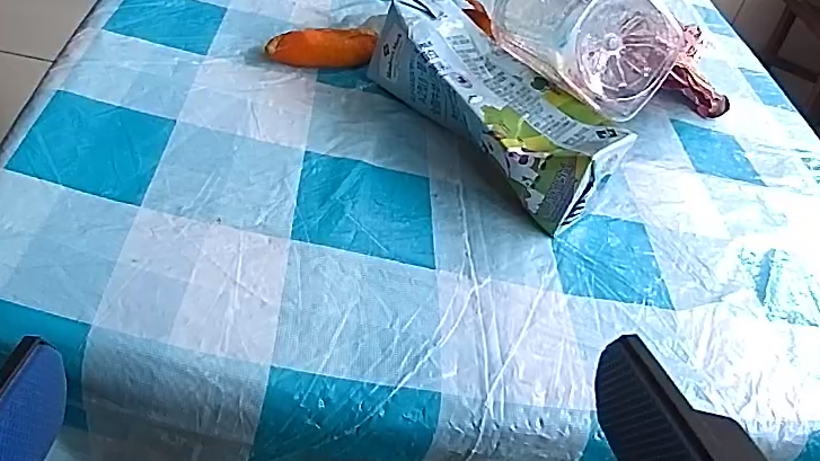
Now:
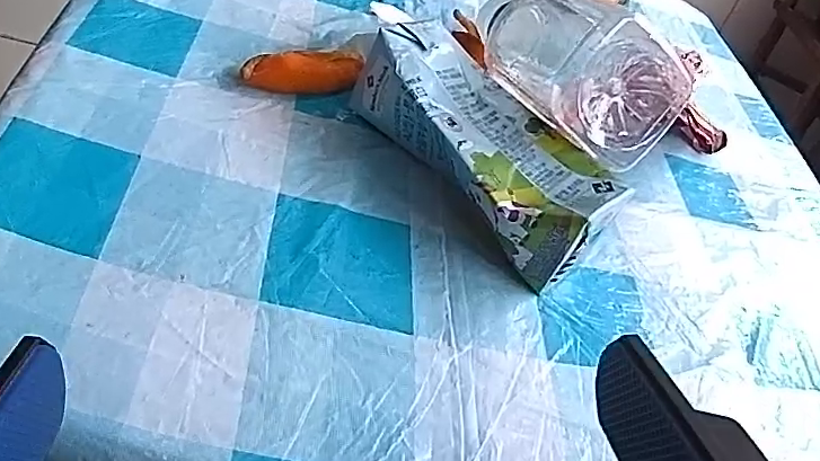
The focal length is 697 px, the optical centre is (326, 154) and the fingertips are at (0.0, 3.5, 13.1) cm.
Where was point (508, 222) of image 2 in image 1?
[518, 166]
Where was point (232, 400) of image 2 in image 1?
[269, 323]
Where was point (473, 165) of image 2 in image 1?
[483, 116]
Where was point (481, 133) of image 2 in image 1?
[490, 90]
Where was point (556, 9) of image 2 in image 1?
out of view
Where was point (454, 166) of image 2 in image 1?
[467, 120]
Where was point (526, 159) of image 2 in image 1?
[533, 112]
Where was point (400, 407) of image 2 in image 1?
[426, 329]
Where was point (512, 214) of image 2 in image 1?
[522, 158]
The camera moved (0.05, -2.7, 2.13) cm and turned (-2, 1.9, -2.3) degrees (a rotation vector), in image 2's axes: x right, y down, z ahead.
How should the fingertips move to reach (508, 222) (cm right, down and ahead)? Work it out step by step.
Same point in image 1: (518, 166)
Lens distortion: small
Corrected for the turn = (518, 166) rotated by (2, -1.9, 2.3) degrees = (493, 149)
Shift in y = 149 - 222 = -73 px
Pixels from centre = 149 - 154 = -5 px
Depth = (focal length * move down - pixels from centre * move ahead) / shift = (697 * (-2.7) - (-5) * 2.13) / (-73) = (-1881.9 - (-10.65)) / (-73) = -1871.25 / (-73) = 25.6 cm
Right of the camera ~ 6.9 cm
Down from the camera ~ 2.6 cm
Offset = (right, down, depth) - fingertips = (6.9, 2.6, 25.6) - (0.0, 3.5, 13.1) = (6.9, -0.9, 12.5) cm
Would closing now pinch that exact spot? no
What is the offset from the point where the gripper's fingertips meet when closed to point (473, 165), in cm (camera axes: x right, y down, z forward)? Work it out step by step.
Same point in image 1: (483, 116)
Lens distortion: small
Corrected for the turn = (483, 116) rotated by (2, -1.9, 2.3) degrees = (461, 98)
Shift in y = 98 - 165 = -67 px
Pixels from centre = 98 - 154 = -56 px
Depth = (focal length * move down - pixels from centre * move ahead) / shift = (697 * (-2.7) - (-56) * 2.13) / (-67) = (-1881.9 - (-119.28)) / (-67) = -1762.62 / (-67) = 26.3 cm
Right of the camera = (x - centre x) * depth / focal length = (473 - 326) * 26.3 / 697 = 5.5 cm
Down from the camera = (y - centre y) * depth / focal length = (165 - 154) * 26.3 / 697 = 0.4 cm
Offset = (right, down, depth) - fingertips = (5.5, 0.4, 26.3) - (0.0, 3.5, 13.1) = (5.5, -3.1, 13.2) cm
Would closing now pinch that exact spot? no
